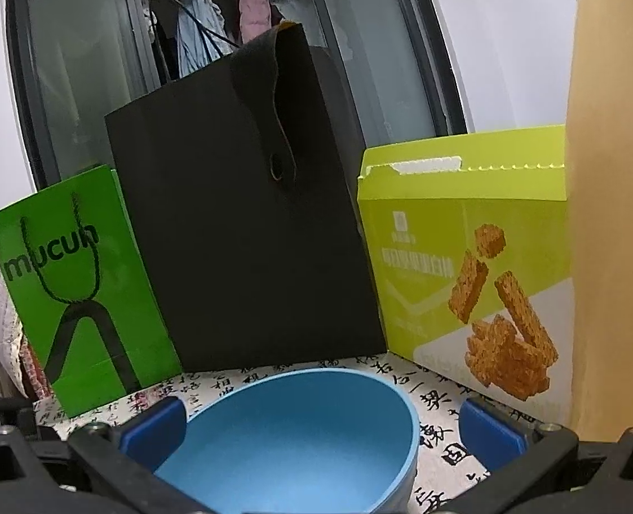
What distance separates point (451, 124) from the camera? No need to be exact.
Approximately 2521 millimeters

Can you tell how far point (621, 193) is from the camera? No need to be exact.
Approximately 120 millimeters

Range to point (20, 158)? No need to be exact.
Approximately 1559 millimeters

Are the camera and point (173, 341) separated by more than 1100 millimeters? Write 1 for yes and 0 for no.
0

How far away does point (227, 35) sit from the point where this was shot? No need to be exact.
Approximately 2457 millimeters

Point (495, 200) closer than 100 millimeters to the lens? Write 1 for yes and 0 for no.
0

What's the distance from my viewpoint to point (141, 134)? No need to be exact.
Approximately 432 millimeters

